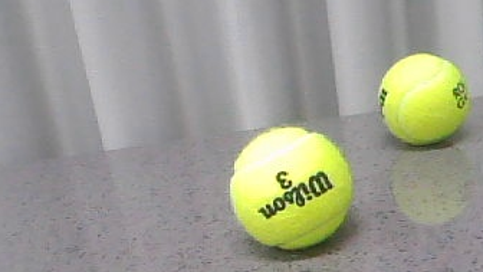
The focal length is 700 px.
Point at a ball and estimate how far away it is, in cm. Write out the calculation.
Location: (291, 184)
Endpoints: (291, 127), (291, 249)
Span in pixels = 249 - 127 = 122 px
Real span ~ 6.7 cm
Depth = focal length * real span / span in pixels = 700 * 6.7 / 122 = 38.4 cm
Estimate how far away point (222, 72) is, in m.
0.662
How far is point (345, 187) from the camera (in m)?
0.382
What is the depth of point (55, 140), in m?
0.693
